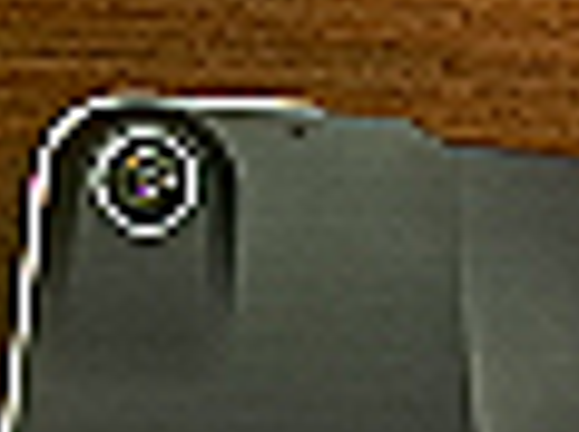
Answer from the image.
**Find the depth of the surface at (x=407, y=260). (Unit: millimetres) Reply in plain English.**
The surface at (x=407, y=260) appears at a camera distance of 476 millimetres.

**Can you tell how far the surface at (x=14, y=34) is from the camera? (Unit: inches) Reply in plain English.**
The camera sees the surface at (x=14, y=34) at a depth of 29.1 inches.

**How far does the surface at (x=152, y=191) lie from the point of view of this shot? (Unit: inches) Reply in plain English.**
Along the camera's viewing axis, the surface at (x=152, y=191) is 17.8 inches out.

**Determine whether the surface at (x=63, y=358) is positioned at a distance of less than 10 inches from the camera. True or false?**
False

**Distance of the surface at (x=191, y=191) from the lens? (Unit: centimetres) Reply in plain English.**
Measured from the camera, the surface at (x=191, y=191) is 45.7 centimetres away.

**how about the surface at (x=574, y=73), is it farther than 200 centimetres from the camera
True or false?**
False

